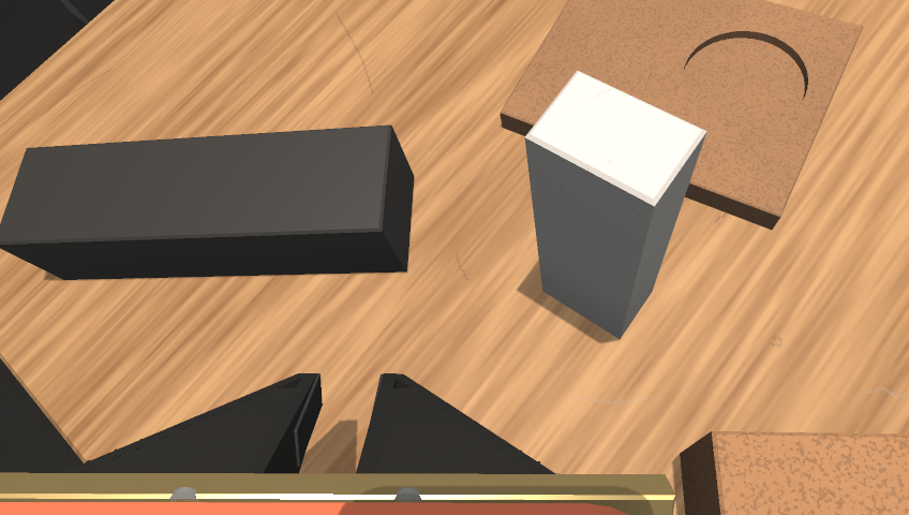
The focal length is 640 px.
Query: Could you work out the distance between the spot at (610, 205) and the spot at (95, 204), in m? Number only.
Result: 0.169
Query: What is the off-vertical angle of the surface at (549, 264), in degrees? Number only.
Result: 0
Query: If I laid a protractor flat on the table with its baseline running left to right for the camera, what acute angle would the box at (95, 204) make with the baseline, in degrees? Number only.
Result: 2
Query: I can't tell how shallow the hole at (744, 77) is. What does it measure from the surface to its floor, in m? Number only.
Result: 0.003
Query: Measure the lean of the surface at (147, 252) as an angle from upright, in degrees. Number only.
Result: 0
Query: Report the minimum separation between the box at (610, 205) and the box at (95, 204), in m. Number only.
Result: 0.046
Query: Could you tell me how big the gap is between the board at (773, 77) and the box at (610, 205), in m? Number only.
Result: 0.032
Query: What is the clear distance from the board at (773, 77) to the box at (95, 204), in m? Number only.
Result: 0.037
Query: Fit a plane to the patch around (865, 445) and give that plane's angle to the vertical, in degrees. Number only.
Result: 90
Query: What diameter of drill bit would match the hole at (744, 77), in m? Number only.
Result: 0.039
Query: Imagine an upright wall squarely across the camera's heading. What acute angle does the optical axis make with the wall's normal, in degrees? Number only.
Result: 65
